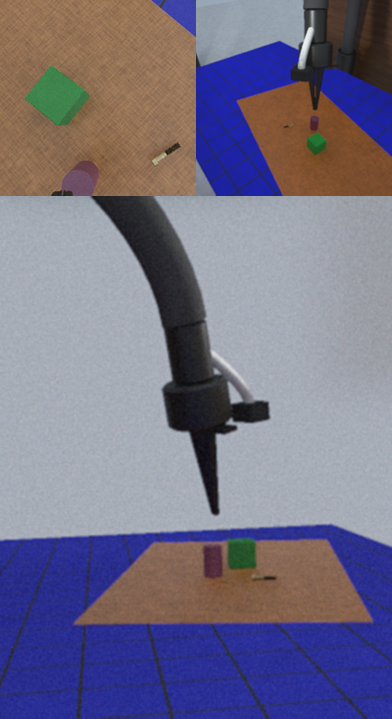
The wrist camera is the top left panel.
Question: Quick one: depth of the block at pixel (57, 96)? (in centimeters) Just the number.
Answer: 15.4

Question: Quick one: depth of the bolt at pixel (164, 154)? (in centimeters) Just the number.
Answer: 16.7

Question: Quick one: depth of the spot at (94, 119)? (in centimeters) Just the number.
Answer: 18.3

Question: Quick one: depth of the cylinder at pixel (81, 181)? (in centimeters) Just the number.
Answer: 14.1

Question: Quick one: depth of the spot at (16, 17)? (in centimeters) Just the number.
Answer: 20.2

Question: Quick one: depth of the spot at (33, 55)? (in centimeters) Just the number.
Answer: 19.6

